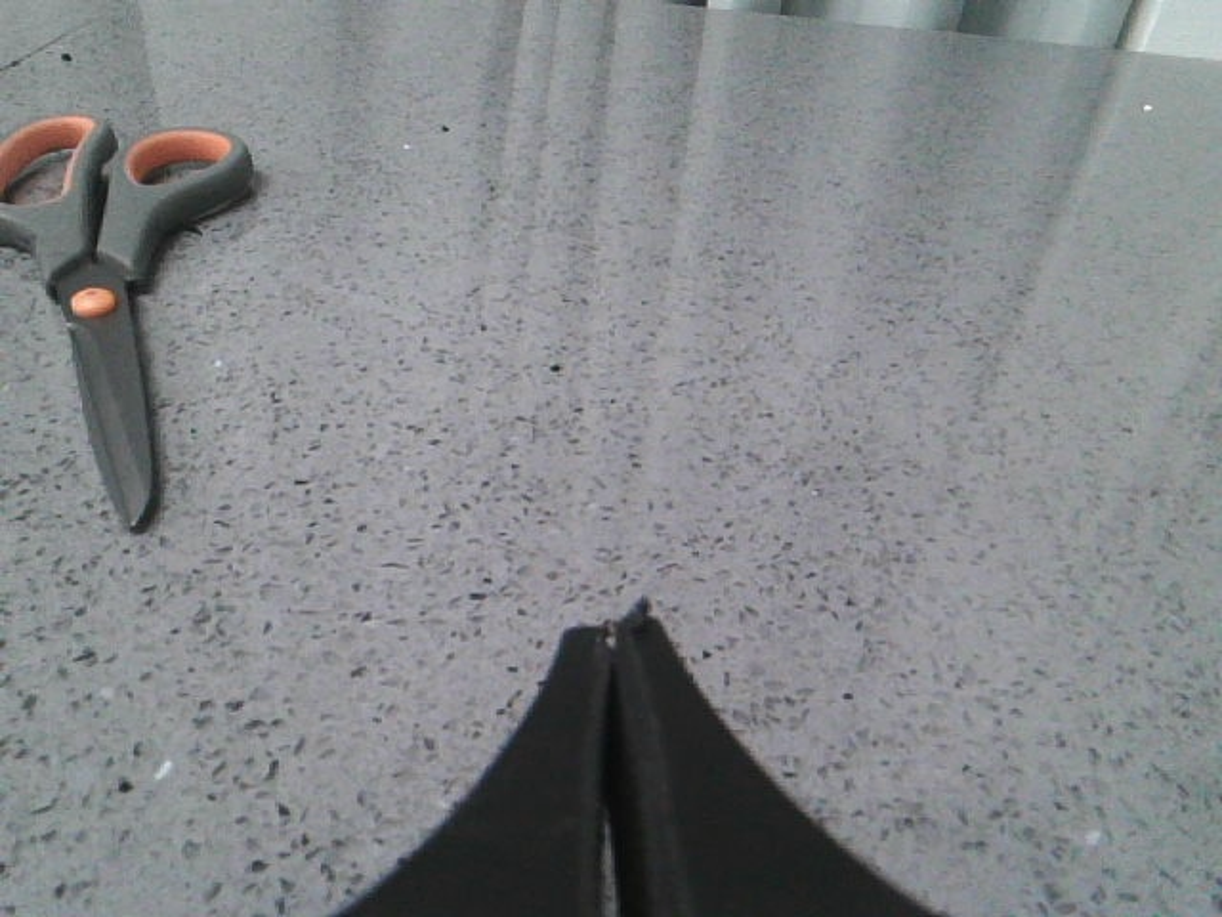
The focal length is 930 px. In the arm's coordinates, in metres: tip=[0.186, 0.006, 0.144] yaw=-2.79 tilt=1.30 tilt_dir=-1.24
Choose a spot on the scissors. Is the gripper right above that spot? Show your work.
Scissors: pixel (105, 249)
Spot straight below the gripper: (612, 855)
Error right in the image ≈ -0.133 m
Error up in the image ≈ 0.162 m
Image right, in the arm's axes = (cos(yaw), sin(yaw)) = (cos(-2.79), sin(-2.79)) = (-0.939, -0.344)
Image up, in the arm's axes = (-sin(yaw), cos(yaw)) = (0.344, -0.939)
Move = error right · image right + error up · image up = -0.133 · (-0.939, -0.344) + 0.162 · (0.344, -0.939) = (0.181, -0.106) m
Target = tip + move = (0.186, 0.006) + (0.181, -0.106) = (0.367, -0.100) m
Distance to move = √(0.181² + (-0.106)²) = 0.210 m
Lined up (within 0.02 m)? 0.210 ≥ 0.02, so no
